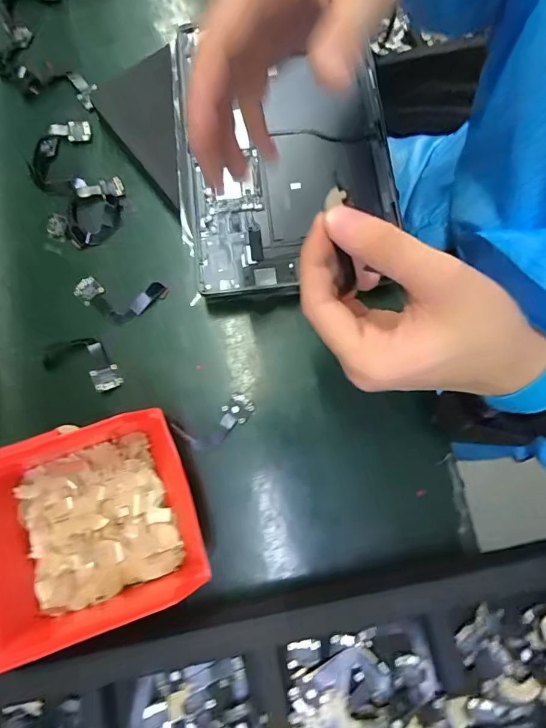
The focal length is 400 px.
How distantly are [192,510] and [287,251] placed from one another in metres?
0.211

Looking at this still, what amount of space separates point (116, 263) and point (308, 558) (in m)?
0.285

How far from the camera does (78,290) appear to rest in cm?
33.6

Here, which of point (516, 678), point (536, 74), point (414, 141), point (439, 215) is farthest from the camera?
point (414, 141)

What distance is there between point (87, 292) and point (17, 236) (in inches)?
3.35

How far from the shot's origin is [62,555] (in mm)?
281

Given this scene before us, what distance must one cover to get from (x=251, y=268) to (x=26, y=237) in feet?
0.678

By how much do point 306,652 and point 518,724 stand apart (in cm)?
14.4

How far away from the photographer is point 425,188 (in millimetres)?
468

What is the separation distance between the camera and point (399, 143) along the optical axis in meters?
0.542

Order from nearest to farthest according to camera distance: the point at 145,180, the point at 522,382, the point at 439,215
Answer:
the point at 522,382, the point at 145,180, the point at 439,215

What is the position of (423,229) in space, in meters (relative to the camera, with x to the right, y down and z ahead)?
(0.172, -0.153, 0.451)

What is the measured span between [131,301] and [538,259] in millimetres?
290

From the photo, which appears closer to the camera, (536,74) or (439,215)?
(536,74)

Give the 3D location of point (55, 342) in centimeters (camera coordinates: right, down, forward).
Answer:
(-18.1, -1.8, 32.7)

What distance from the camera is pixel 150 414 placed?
0.274 m

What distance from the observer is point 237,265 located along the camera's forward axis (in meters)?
0.313

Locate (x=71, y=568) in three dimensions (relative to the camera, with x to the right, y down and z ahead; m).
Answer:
(-0.142, 0.145, 0.279)

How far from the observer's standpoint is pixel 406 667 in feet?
0.887

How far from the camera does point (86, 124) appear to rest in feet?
1.196

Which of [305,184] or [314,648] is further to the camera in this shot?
[305,184]

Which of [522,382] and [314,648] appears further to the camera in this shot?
[314,648]

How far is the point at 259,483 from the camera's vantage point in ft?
1.010
